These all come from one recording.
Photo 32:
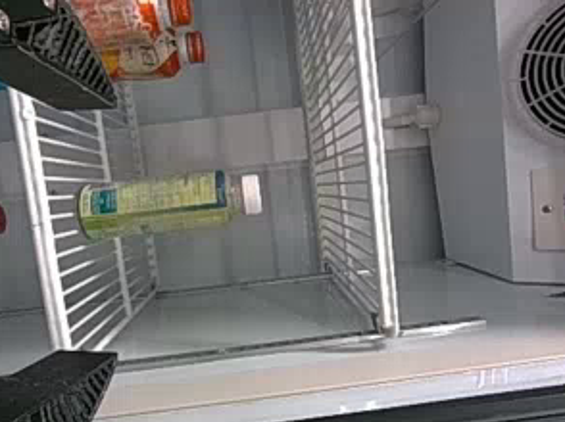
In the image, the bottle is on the left.
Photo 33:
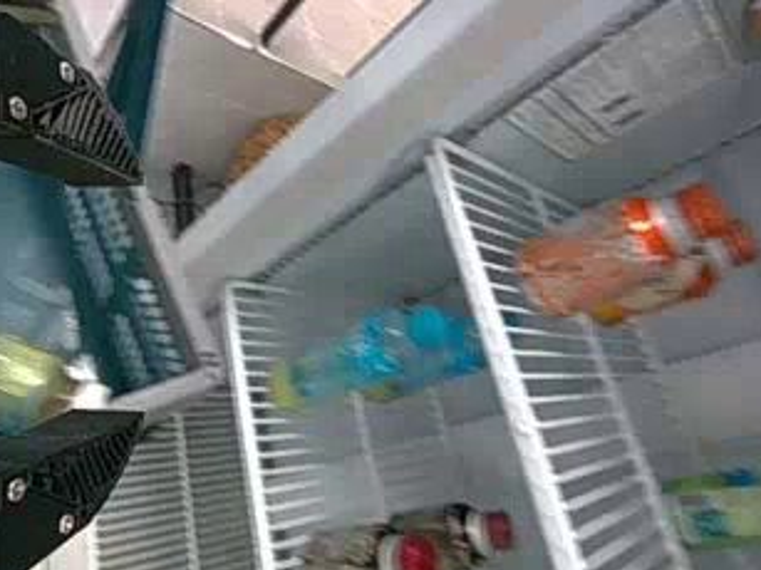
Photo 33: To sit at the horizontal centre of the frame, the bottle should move left.
